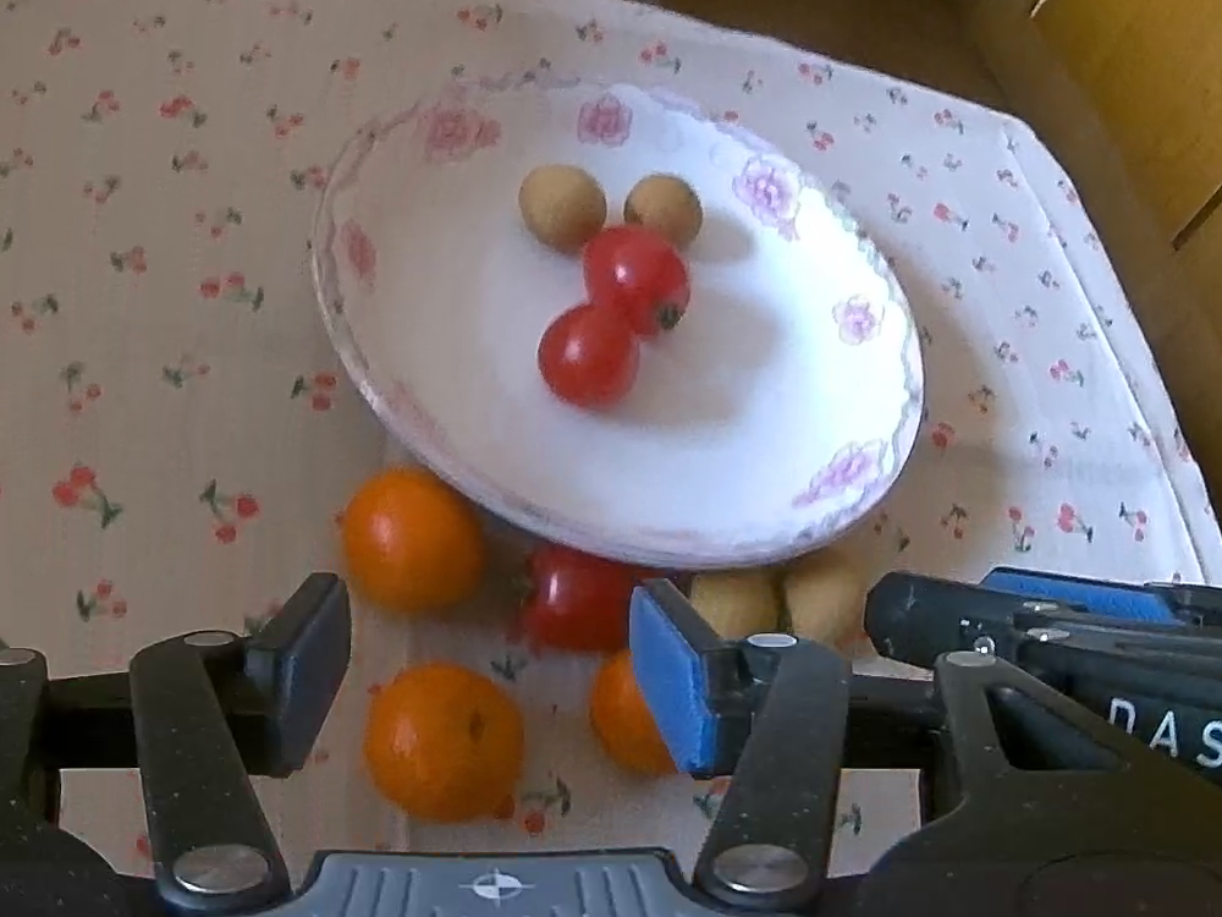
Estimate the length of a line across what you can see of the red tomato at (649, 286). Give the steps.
Real span: about 3.4 cm
Edge pixels: (589, 241), (683, 311)
Apparent span = sqrt((683 - 589)^2 + (311 - 241)^2) = 117 px
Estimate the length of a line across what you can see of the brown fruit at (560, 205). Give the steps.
Real span: about 2.6 cm
Edge pixels: (533, 233), (590, 175)
Apparent span = sqrt((590 - 533)^2 + (233 - 175)^2) = 81 px
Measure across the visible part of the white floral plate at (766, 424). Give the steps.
Real span: about 17.8 cm
Edge pixels: (331, 177), (903, 463)
Apparent span = sqrt((903 - 331)^2 + (463 - 177)^2) = 640 px
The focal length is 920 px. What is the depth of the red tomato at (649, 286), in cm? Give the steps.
Distance = focal length * real span / apparent span = 920 * 3.4 / 117 = 26.7 cm
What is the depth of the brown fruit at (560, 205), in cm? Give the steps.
Distance = focal length * real span / apparent span = 920 * 2.6 / 81 = 29.5 cm
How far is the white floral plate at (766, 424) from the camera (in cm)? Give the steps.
Distance = focal length * real span / apparent span = 920 * 17.8 / 640 = 25.6 cm
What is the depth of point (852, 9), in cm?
104.8
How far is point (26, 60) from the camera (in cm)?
29.7
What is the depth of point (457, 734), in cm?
17.6
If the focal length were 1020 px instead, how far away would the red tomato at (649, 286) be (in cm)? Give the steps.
Distance = focal length * real span / apparent span = 1020 * 3.4 / 117 = 29.6 cm
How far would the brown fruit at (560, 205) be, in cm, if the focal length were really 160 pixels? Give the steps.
Distance = focal length * real span / apparent span = 160 * 2.6 / 81 = 5.1 cm
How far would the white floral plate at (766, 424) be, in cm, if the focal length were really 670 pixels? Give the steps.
Distance = focal length * real span / apparent span = 670 * 17.8 / 640 = 18.6 cm
